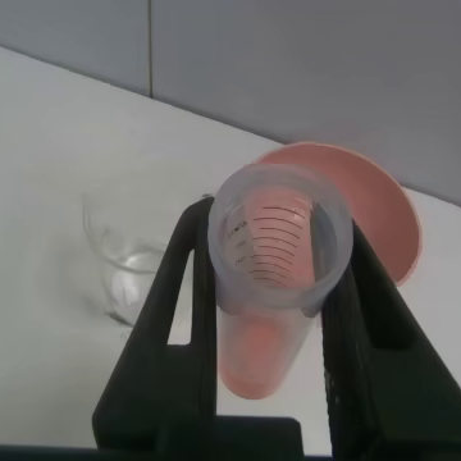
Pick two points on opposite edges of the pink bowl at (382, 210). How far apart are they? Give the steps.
Actual size ≈ 13.5 cm
Edge pixels: (294, 144), (419, 252)
Apparent size = √((419 - 294)² + (252 - 144)²) = 165 px
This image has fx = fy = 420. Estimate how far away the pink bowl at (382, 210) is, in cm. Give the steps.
Distance = focal length · actual size / apparent size = 420 · 13.5 / 165 = 34.4 cm
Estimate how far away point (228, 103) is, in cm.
44.7
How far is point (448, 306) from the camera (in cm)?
38.4
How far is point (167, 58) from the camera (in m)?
0.427
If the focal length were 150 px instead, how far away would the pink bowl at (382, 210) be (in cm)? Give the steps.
Distance = focal length · actual size / apparent size = 150 · 13.5 / 165 = 12.3 cm
